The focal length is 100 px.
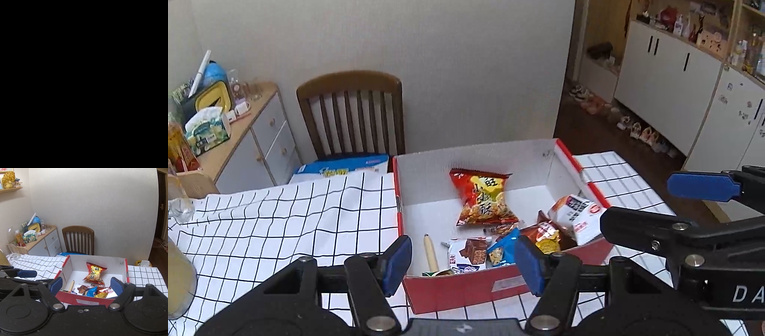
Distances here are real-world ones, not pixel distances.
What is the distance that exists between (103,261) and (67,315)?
0.409m

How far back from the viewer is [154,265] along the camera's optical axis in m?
1.460

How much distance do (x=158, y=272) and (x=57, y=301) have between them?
576 millimetres

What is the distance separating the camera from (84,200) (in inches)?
38.18

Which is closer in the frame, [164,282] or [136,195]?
[164,282]

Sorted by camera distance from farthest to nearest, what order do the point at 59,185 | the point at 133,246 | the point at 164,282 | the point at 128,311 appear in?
the point at 133,246
the point at 59,185
the point at 164,282
the point at 128,311

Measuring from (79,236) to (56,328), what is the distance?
119.3 cm

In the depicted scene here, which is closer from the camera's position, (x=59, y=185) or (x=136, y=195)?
(x=136, y=195)

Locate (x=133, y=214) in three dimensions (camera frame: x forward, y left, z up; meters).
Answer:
(0.916, -0.546, 0.425)

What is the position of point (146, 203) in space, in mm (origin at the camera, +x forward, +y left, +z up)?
(798, -679, 543)

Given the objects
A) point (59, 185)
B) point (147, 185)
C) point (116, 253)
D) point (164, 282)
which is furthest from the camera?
point (116, 253)

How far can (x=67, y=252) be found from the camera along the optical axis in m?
1.295

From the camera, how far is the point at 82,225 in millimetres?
1142

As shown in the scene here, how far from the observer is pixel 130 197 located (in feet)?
2.683

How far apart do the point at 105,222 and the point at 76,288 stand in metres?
0.876

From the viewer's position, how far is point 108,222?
3.421ft

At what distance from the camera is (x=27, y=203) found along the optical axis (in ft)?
3.327

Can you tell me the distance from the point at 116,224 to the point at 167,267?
145.1 cm

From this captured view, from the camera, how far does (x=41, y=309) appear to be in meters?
0.048

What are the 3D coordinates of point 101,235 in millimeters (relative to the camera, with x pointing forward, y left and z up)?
(1157, -213, 197)

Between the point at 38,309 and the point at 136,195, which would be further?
the point at 136,195

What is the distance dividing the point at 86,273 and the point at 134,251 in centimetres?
93.7

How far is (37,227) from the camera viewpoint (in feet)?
3.455
